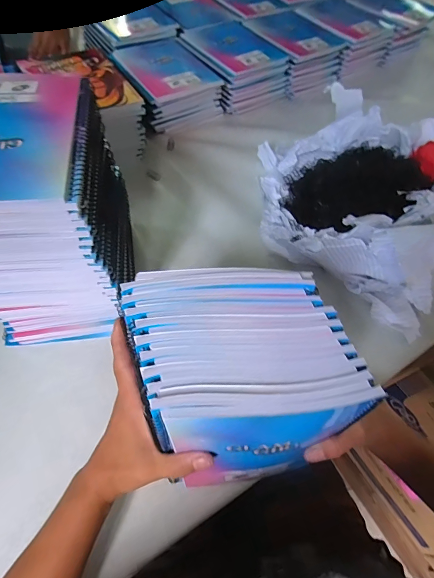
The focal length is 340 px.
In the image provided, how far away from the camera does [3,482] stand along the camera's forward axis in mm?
360

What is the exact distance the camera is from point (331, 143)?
0.577 meters

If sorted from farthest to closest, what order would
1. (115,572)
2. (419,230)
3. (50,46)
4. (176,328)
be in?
1. (50,46)
2. (419,230)
3. (115,572)
4. (176,328)

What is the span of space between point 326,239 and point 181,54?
1.735 feet

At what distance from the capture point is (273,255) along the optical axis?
540 millimetres

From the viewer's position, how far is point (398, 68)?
35.99 inches

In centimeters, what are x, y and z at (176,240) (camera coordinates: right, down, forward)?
(-6.5, -7.7, 54.7)

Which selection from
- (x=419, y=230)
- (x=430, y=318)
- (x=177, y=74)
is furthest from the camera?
(x=177, y=74)

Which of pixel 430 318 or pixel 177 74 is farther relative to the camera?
pixel 177 74

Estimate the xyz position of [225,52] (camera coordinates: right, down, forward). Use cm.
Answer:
(1.9, -49.6, 71.5)

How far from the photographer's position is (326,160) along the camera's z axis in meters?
0.578

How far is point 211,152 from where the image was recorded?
0.695 metres

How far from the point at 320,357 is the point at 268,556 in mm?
316

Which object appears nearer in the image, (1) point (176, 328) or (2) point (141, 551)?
(1) point (176, 328)

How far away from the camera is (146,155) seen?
2.181ft

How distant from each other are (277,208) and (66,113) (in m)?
0.327

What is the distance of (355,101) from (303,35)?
31.9 cm

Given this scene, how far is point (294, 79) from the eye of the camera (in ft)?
2.532

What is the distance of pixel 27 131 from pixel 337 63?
791 millimetres

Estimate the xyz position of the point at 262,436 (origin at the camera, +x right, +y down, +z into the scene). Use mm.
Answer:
(34, 111, 255)

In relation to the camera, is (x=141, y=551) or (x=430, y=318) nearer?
(x=141, y=551)

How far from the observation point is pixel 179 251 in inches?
21.13

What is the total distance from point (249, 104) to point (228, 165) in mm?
191
